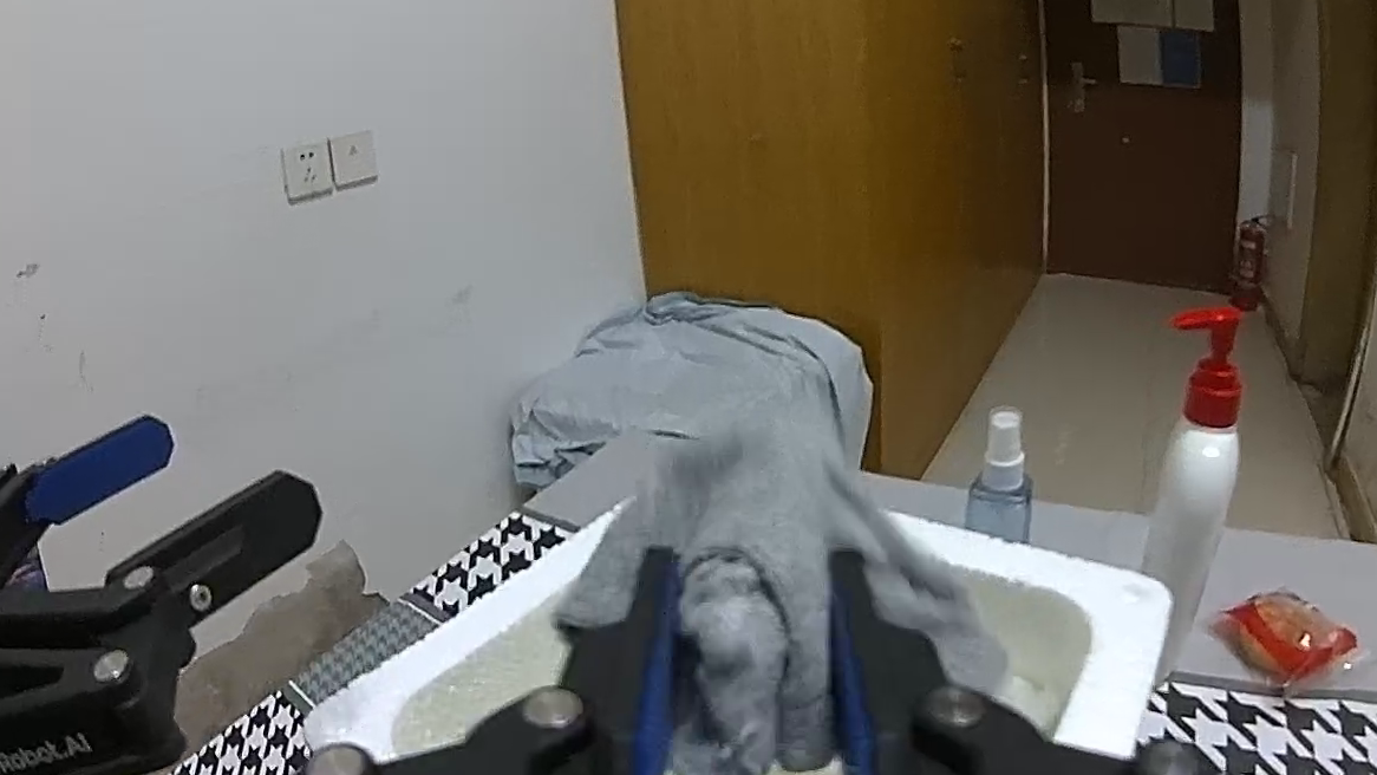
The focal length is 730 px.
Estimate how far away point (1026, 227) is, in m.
3.041
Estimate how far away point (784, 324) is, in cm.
148.9
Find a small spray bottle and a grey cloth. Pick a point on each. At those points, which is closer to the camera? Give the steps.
Small spray bottle: at (1000, 494), depth ~ 36.8 cm
Grey cloth: at (679, 365), depth ~ 141.4 cm
Depths: 36.8 < 141.4
Answer: small spray bottle
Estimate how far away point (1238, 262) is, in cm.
292.7
